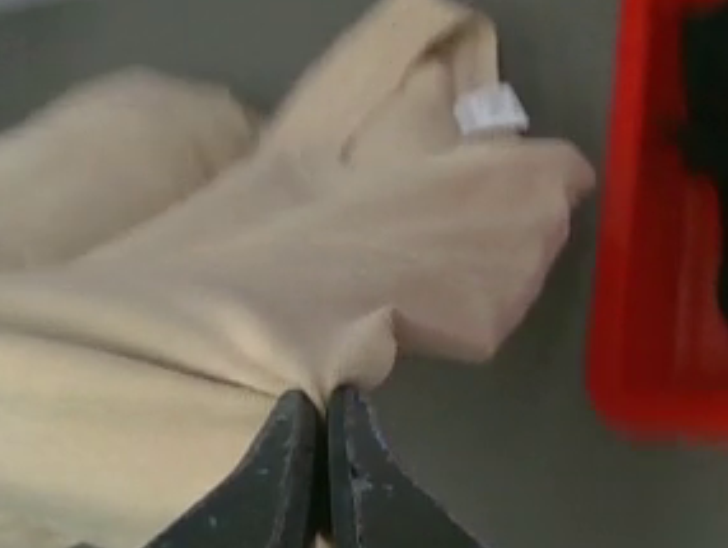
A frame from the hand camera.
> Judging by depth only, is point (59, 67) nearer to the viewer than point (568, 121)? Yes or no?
No.
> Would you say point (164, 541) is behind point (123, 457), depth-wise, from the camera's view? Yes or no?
No.
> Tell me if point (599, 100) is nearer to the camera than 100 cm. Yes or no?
Yes.
